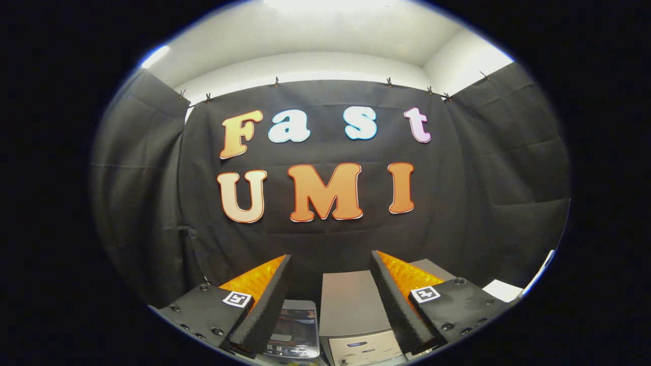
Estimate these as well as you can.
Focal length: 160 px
The spot at (461,195): how much farther than the spot at (257,288), in centimeters? Just the number. 76.9
dist the spot at (270,195) to the spot at (252,214), in centimeters? Just the number. 15.9
distance the spot at (265,77) and the spot at (461,195)
Measure in centimeters. Just the number. 172.9
Quick one: depth of the spot at (270,195), in centimeters? Just the number. 79.0
Given the spot at (252,214) and the spot at (265,77), return the one farther from the camera. spot at (265,77)
Tell me how far it is between the spot at (418,129) and the spot at (257,288). Measure in centimeters. Just the number. 112.7
From where this photo was taken, how far away is the spot at (254,151), in centimeters? Just the number. 81.6
Give me the range from the camera to the spot at (418,129). Measure in centimeters. Just the number. 88.4
